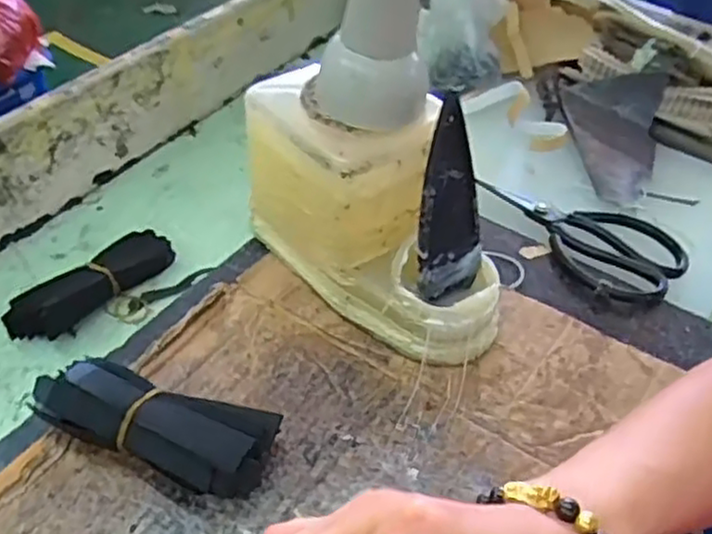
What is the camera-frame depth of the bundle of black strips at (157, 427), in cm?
41.9
